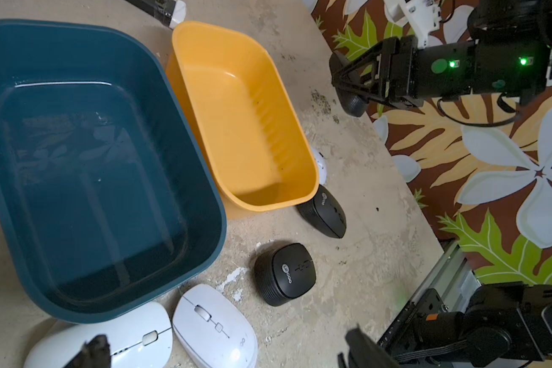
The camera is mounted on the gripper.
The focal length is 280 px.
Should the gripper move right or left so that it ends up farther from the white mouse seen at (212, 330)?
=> Right
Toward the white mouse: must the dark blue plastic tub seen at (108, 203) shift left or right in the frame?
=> Right
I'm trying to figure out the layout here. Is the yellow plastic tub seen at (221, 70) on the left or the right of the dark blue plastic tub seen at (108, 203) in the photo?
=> Right
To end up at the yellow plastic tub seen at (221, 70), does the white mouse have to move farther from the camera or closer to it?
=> Farther
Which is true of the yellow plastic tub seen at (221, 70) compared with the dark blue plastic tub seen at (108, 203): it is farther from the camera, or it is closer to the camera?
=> Farther
